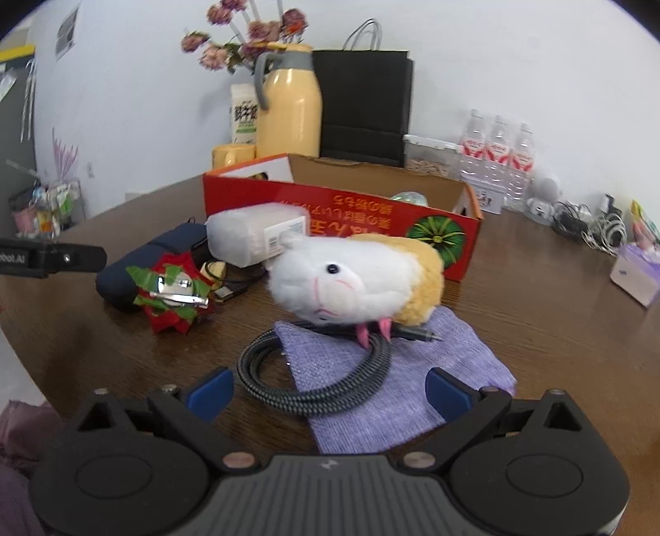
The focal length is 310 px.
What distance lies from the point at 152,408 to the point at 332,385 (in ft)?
0.293

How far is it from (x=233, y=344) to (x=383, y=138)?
0.589m

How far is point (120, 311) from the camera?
0.719ft

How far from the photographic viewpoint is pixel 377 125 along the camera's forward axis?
0.600 m

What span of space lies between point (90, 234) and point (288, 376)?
0.411 meters

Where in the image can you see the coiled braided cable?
[318,371]

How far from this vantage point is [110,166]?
3.660ft

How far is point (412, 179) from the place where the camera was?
0.464 m

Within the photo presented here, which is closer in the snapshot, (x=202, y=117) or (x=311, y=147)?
(x=311, y=147)

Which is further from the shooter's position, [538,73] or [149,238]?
[538,73]

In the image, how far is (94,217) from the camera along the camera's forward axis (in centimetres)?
42.4

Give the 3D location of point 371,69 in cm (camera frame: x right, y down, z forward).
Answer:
(8.9, -50.9, 53.8)

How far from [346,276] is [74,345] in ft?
0.716

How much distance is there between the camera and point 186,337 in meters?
0.203

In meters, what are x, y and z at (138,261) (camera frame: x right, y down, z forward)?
(-0.174, -0.033, 0.237)

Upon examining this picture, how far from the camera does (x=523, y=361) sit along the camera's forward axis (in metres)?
0.204

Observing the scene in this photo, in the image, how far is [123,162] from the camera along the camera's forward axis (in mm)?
1075

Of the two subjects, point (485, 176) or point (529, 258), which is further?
point (485, 176)
